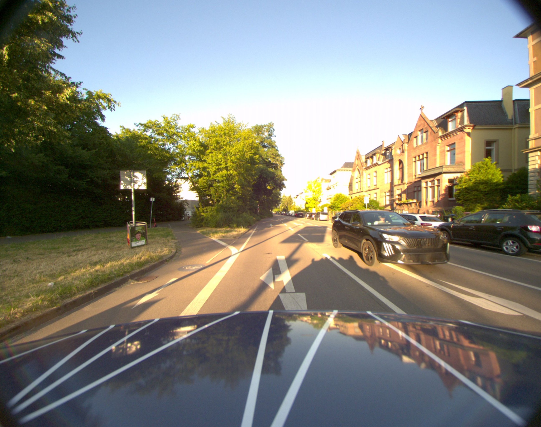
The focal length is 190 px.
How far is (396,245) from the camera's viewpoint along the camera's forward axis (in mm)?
4531

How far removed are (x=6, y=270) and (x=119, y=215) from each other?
16842 mm

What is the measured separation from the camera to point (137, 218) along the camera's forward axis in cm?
2235

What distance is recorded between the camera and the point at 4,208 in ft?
37.8

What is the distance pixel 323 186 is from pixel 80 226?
69031 mm

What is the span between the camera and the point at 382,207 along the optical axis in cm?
3131

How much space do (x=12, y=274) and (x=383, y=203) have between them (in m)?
39.7

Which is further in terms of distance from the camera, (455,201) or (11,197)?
(455,201)

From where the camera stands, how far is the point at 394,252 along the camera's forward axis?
4.41 m

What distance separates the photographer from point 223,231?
15.6 m

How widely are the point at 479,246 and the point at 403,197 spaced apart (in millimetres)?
23579

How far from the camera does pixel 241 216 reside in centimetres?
2084

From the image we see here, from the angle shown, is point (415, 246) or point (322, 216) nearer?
point (415, 246)

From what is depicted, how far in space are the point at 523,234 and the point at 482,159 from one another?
2011 cm

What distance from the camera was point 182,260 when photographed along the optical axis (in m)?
7.04

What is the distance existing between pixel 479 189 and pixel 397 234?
1863 cm

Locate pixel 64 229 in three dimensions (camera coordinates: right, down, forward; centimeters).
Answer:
(-1620, 107, 1489)

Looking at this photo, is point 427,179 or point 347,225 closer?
point 347,225

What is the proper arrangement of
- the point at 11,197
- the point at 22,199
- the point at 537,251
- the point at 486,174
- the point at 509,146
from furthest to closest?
the point at 509,146
the point at 486,174
the point at 22,199
the point at 11,197
the point at 537,251

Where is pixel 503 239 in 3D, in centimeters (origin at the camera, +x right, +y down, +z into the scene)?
(830, 86, 680)

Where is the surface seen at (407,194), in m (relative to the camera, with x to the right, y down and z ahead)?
(19.64, -3.09, 27.45)

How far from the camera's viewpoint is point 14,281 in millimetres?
4391

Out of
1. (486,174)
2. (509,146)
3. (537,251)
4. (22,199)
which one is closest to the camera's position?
(537,251)
